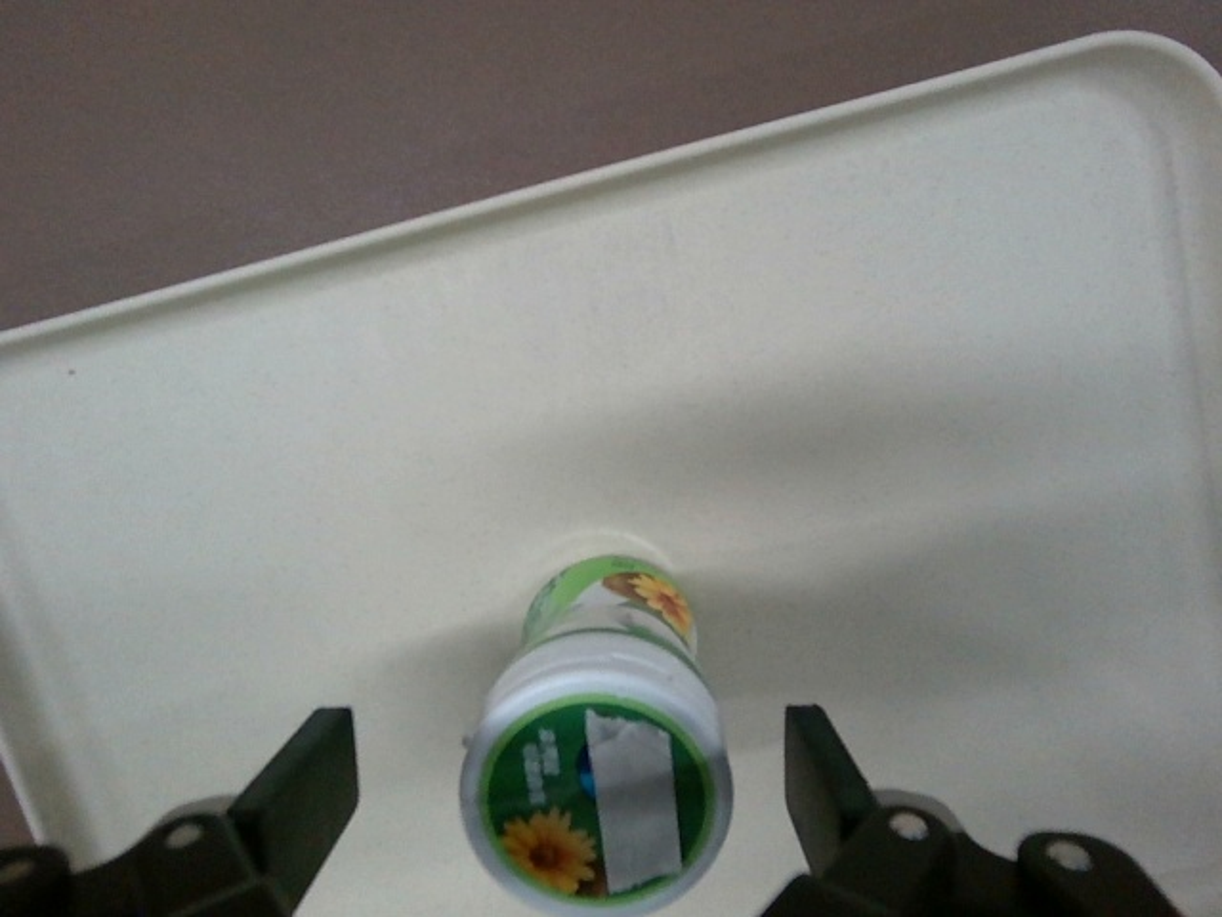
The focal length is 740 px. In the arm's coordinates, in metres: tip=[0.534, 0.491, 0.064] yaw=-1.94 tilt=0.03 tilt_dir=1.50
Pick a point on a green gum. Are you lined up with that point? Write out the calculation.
Green gum: at (602, 765)
Going straight down, the gripper lands at: (573, 712)
Gap right in the image ≈ 0.008 m
Gap up in the image ≈ -0.003 m
Image right, in the arm's axes = (cos(yaw), sin(yaw)) = (cos(-1.94), sin(-1.94)) = (-0.361, -0.933)
Image up, in the arm's axes = (-sin(yaw), cos(yaw)) = (0.933, -0.361)
Move = gap right × image right + gap up × image up = 0.008 × (-0.361, -0.933) + (-0.003) × (0.933, -0.361) = (-0.006, -0.006) m
Target = tip + move = (0.534, 0.491) + (-0.006, -0.006) = (0.528, 0.485) m
Length of the move = √((-0.006)² + (-0.006)²) = 0.008 m
Lined up (within 0.02 m)? 0.008 < 0.02, so yes
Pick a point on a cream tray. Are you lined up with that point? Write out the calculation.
Cream tray: at (860, 383)
Going straight down, the gripper lands at: (573, 712)
Gap right in the image ≈ 0.079 m
Gap up in the image ≈ 0.065 m
Image right, in the arm's axes = (cos(yaw), sin(yaw)) = (cos(-1.94), sin(-1.94)) = (-0.361, -0.933)
Image up, in the arm's axes = (-sin(yaw), cos(yaw)) = (0.933, -0.361)
Move = gap right × image right + gap up × image up = 0.079 × (-0.361, -0.933) + 0.065 × (0.933, -0.361) = (0.032, -0.097) m
Target = tip + move = (0.534, 0.491) + (0.032, -0.097) = (0.566, 0.394) m
Length of the move = √(0.032² + (-0.097)²) = 0.102 m
Lined up (within 0.02 m)? 0.102 ≥ 0.02, so no
